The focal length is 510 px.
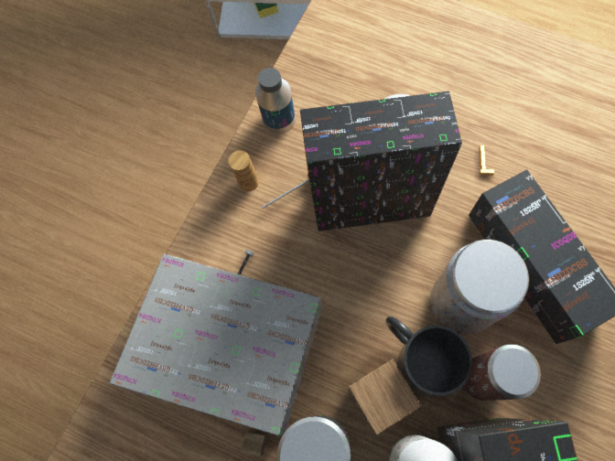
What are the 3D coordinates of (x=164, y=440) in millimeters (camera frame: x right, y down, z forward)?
(-172, 254, 625)

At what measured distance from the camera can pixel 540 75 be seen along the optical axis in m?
0.756

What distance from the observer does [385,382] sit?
1.864 feet

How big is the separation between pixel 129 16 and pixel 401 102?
4.945ft

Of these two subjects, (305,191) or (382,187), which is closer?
(382,187)

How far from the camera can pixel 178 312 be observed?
61.5cm

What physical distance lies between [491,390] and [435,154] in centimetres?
24.9

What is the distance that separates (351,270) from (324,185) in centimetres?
16.3

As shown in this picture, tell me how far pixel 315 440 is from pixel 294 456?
0.084ft

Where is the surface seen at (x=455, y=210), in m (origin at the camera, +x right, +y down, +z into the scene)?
(0.207, -0.028, 0.693)

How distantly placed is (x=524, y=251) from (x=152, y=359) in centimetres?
45.6

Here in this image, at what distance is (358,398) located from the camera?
1.854ft

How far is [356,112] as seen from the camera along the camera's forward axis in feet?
1.701

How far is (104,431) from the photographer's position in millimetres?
634

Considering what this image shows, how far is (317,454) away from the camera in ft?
1.653

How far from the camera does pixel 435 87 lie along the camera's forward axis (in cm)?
76.2

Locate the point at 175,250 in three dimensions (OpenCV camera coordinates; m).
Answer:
(-0.180, 0.027, 0.705)

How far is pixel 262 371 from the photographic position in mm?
584

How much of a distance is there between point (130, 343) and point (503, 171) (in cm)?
54.3
